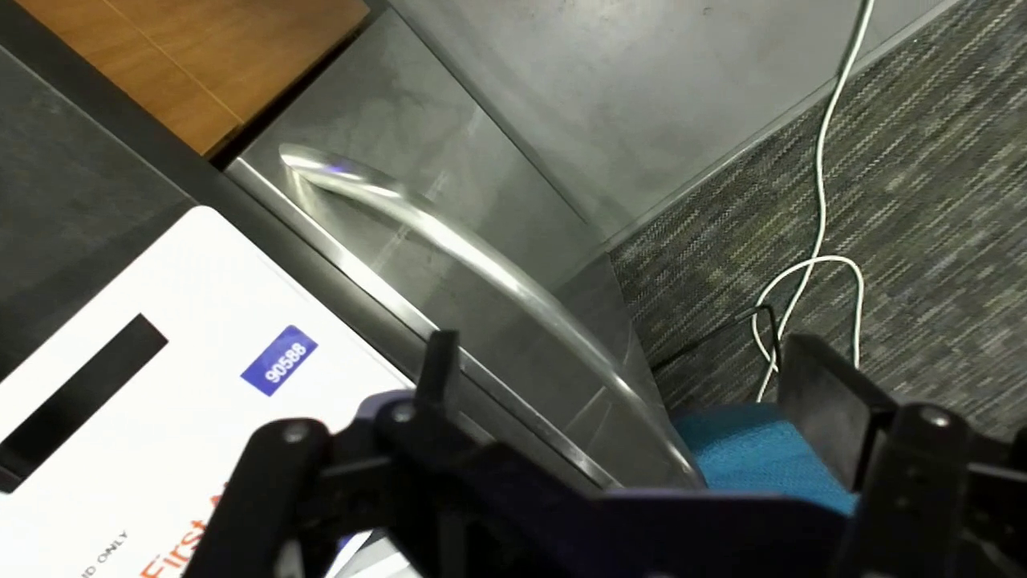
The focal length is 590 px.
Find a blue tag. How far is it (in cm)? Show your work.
Position in the image: (279, 360)
Edge pixels: (254, 387), (305, 334)
Span in the image = sqrt((305 - 254)^2 + (387 - 334)^2) = 74 px
True span ≈ 3.7 cm
Depth = focal length * true span / span in the image = 590 * 3.7 / 74 = 29.5 cm
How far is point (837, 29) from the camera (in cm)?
110.3
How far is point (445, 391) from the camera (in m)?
0.125
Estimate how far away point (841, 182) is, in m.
1.293
